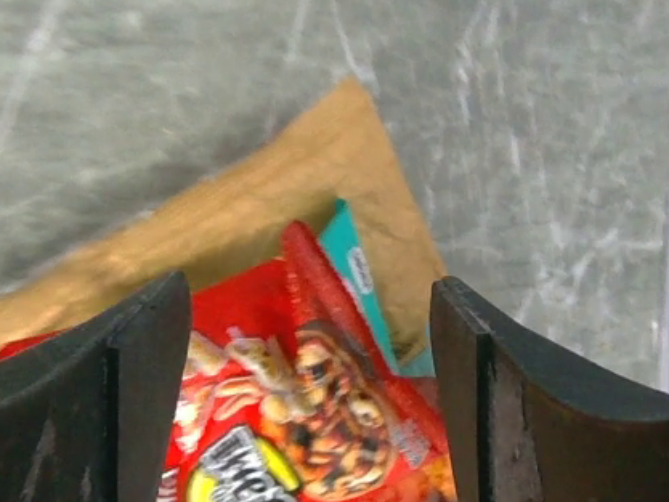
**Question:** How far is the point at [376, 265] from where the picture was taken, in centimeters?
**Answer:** I'd say 29.9 centimeters.

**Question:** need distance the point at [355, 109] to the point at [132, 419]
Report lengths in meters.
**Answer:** They're about 0.193 meters apart.

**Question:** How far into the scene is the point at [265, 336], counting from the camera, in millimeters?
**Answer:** It's about 208 millimeters away.

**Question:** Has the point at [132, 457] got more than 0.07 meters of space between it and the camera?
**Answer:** Yes.

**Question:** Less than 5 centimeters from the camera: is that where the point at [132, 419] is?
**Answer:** No.

